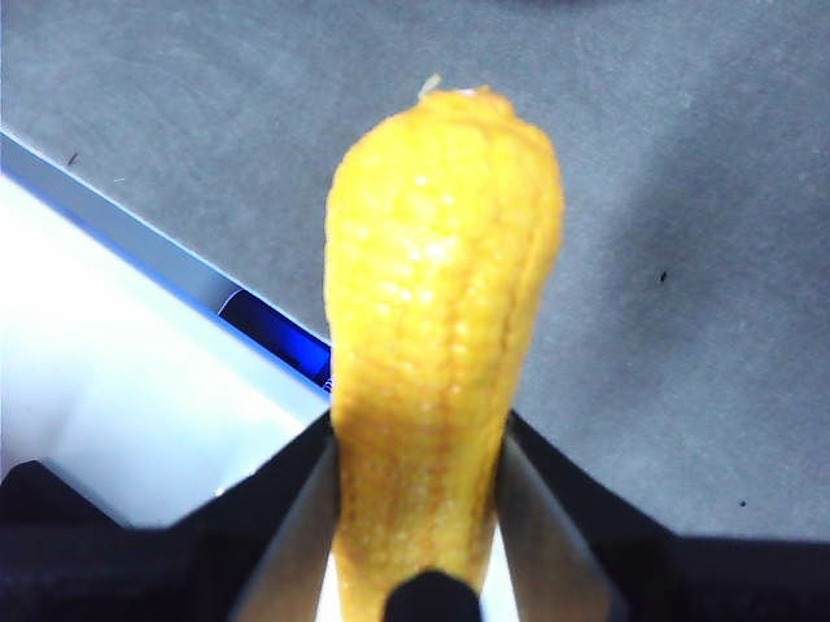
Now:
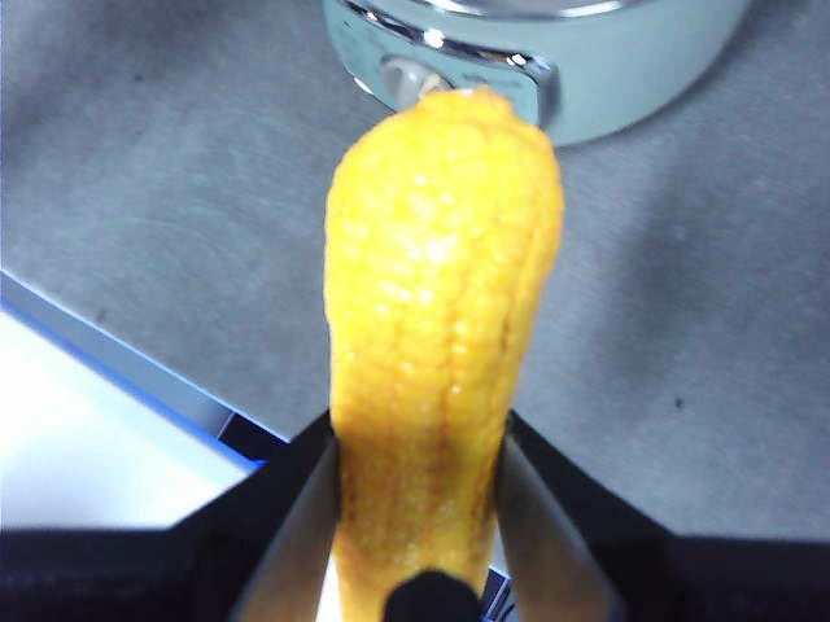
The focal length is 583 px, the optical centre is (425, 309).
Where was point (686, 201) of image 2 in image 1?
[696, 68]
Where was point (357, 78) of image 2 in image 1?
out of view
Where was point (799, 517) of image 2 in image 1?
[773, 397]
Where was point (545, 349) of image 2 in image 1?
hidden
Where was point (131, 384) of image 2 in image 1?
[103, 232]
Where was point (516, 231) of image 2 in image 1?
moved
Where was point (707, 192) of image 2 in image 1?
[718, 59]
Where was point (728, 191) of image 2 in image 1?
[740, 59]
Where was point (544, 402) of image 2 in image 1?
hidden
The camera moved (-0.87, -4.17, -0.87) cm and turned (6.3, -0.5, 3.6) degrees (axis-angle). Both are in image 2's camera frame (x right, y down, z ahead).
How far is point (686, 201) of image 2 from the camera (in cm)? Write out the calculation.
In image 1: (696, 68)
Lens distortion: small
Corrected for the turn = (696, 68) rotated by (-6.3, 0.5, -3.6) degrees = (678, 123)
Shift in y = 123 - 201 = -78 px
Pixels from centre = 123 - 309 = -186 px
Depth = (focal length × move down - pixels from centre × move ahead) / shift = (583 × (-4.17) - (-186) × (-0.87)) / (-78) = (-2431.11 - 161.82) / (-78) = -2592.93 / (-78) = 33.2 cm
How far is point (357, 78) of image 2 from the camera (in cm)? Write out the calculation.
In image 1: out of view, so can't triangulate
Depth by eye ≈ 30.7 cm
